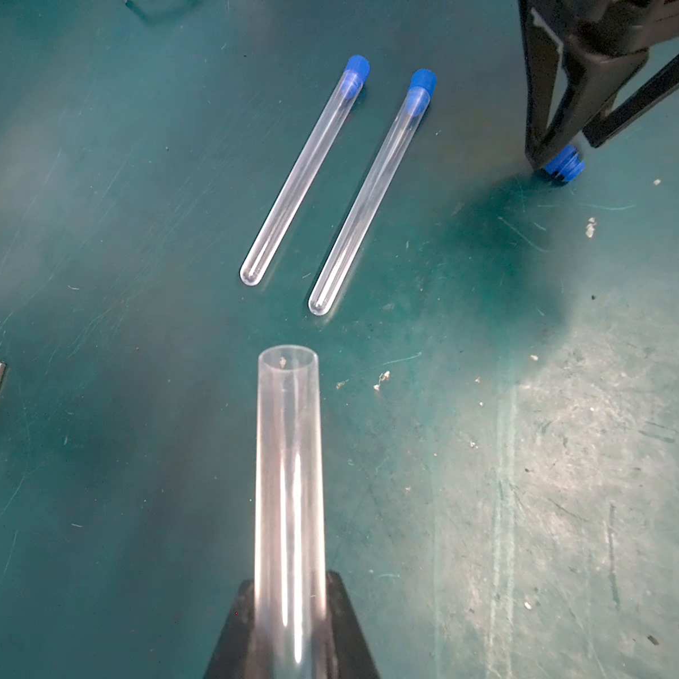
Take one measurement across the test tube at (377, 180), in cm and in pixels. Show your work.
Actual span ≈ 16.1 cm
Edge pixels: (315, 314), (429, 70)
Span in pixels = sqrt((429 - 315)^2 + (314 - 70)^2) = 269 px
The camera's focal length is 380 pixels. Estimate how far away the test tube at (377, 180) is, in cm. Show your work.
Distance = focal length * actual span / span in pixels = 380 * 16.1 / 269 = 22.7 cm
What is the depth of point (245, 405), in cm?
22.5
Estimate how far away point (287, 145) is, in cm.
25.7
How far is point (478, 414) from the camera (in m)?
0.201
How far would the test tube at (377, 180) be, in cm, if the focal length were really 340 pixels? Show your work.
Distance = focal length * actual span / span in pixels = 340 * 16.1 / 269 = 20.3 cm
